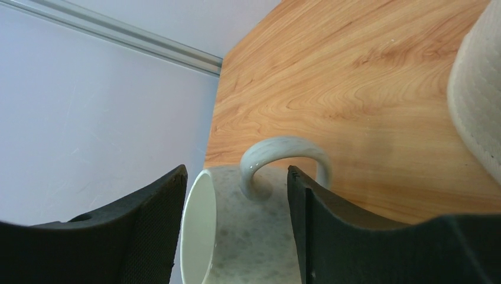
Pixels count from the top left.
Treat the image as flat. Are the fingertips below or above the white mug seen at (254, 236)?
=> above
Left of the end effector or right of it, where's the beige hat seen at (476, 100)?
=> right
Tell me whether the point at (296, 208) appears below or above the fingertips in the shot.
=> below
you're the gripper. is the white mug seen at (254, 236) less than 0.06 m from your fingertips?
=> yes
